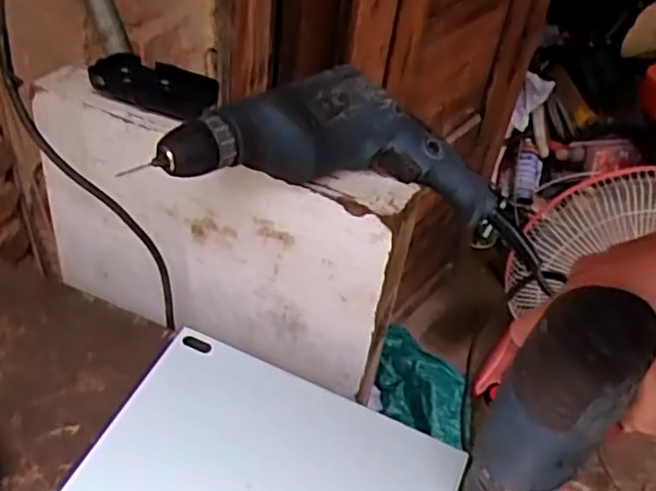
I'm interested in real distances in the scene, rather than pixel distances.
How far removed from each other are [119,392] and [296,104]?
254mm

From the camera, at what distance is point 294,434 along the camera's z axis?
49.2 cm

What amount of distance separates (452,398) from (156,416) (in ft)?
2.80

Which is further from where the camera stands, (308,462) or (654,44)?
(654,44)

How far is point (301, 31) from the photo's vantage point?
0.86 metres

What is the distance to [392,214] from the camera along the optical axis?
52.6cm

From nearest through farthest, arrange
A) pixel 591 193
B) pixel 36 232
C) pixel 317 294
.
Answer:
pixel 317 294 < pixel 36 232 < pixel 591 193

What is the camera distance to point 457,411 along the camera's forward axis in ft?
4.10

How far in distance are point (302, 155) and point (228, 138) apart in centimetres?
5.9

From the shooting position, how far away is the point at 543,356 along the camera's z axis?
0.30 m

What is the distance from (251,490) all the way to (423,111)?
0.74 meters

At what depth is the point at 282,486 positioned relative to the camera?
46.9 cm

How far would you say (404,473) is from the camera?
48.1 centimetres

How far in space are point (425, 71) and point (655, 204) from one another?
426 mm

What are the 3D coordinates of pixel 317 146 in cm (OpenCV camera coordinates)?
(-0.8, -7.4, 51.1)

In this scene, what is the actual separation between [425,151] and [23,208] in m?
0.62

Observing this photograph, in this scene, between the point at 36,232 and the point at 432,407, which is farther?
the point at 432,407

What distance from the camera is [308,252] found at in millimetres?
574

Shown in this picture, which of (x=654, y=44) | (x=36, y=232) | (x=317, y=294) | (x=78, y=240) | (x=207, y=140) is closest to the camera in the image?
(x=207, y=140)

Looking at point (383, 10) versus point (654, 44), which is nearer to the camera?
point (383, 10)

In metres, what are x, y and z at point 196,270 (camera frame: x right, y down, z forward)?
(-0.126, 0.024, 0.653)

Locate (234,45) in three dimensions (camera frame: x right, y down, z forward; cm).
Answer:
(-11.8, -25.3, 85.5)

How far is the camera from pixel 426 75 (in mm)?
1038
